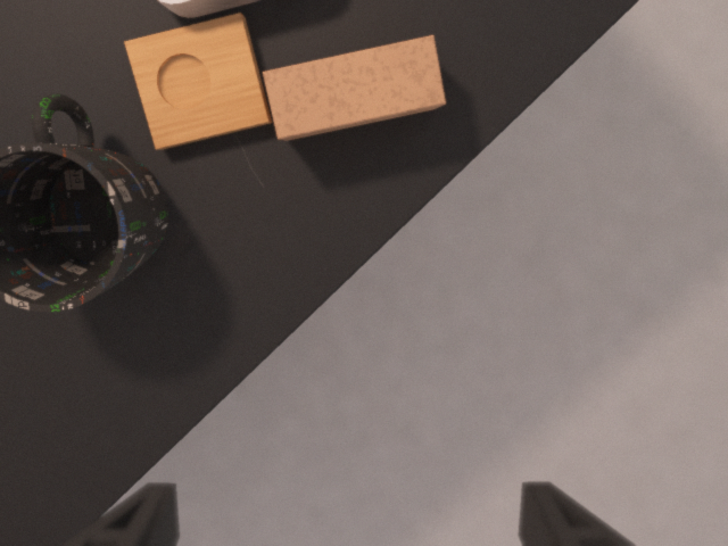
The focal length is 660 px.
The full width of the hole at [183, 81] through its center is 4 cm.
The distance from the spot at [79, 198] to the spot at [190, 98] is 11 cm.
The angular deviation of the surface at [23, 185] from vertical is 3°.
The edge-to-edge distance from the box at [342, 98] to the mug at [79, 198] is 9 cm.
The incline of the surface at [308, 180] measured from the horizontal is 0°.
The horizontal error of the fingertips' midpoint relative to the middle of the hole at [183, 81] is 15 cm.
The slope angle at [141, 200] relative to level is 88°.
